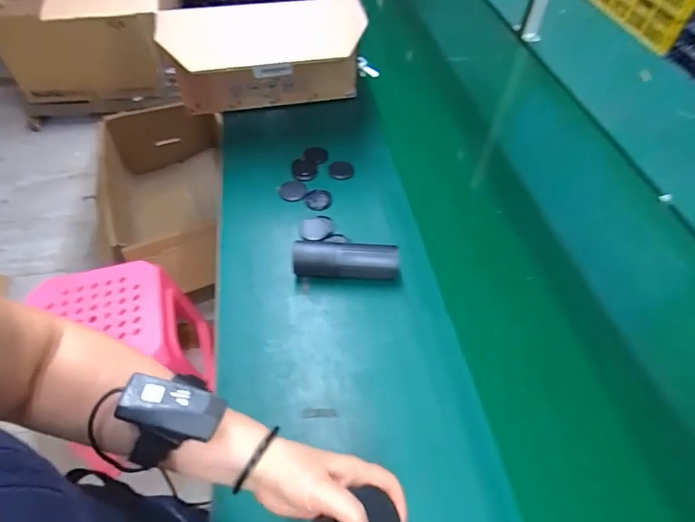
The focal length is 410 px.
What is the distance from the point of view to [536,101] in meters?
1.21

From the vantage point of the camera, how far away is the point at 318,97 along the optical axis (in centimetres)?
95.9

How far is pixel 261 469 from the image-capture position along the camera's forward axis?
33.0 centimetres

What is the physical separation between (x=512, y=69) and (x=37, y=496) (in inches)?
58.73

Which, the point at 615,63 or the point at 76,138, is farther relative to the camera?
the point at 76,138

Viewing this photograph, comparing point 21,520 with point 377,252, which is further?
point 377,252

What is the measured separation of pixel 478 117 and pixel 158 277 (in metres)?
0.95

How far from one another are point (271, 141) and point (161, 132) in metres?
0.96

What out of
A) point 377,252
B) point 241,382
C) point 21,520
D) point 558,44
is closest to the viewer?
point 21,520

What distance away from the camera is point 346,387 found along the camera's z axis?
1.814 ft

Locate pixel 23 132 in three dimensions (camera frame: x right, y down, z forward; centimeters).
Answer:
(-161.8, -63.8, 204.3)

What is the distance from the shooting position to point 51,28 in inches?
72.85

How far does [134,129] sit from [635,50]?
173.6 centimetres

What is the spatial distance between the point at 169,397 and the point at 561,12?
157.7 cm

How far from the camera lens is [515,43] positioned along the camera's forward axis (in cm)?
130.7

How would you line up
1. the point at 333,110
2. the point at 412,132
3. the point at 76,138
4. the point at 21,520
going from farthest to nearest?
1. the point at 76,138
2. the point at 412,132
3. the point at 333,110
4. the point at 21,520

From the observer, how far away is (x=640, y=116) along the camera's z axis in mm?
1189

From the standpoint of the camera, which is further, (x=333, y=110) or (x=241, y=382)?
(x=333, y=110)

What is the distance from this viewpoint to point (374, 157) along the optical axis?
0.82m

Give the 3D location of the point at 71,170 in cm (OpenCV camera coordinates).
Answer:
(-128.7, -42.0, 190.8)

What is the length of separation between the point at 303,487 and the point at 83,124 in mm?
2303

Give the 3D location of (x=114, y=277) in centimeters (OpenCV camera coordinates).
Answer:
(-54.9, 3.8, 96.5)

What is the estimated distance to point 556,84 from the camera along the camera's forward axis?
3.843ft
